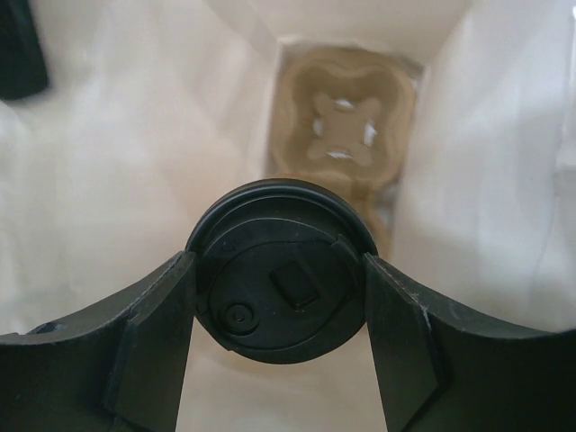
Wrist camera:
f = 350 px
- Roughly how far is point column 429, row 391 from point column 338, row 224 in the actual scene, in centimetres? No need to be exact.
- About 7 cm apart.
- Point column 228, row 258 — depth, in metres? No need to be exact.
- 0.14 m or so.
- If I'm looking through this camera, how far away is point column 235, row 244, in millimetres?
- About 136 mm from the camera.
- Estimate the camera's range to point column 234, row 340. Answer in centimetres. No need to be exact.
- Somewhere near 15 cm.
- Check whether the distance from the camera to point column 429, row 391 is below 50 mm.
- No
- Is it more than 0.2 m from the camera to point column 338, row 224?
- No
